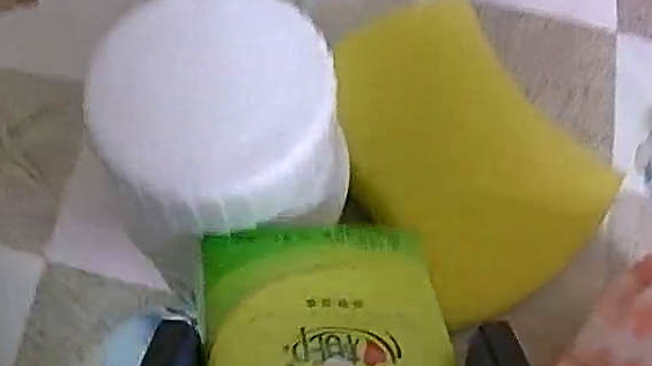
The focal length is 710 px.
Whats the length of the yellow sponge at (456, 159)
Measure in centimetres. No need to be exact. 10 cm
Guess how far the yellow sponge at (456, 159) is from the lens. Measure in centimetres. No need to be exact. 21 cm
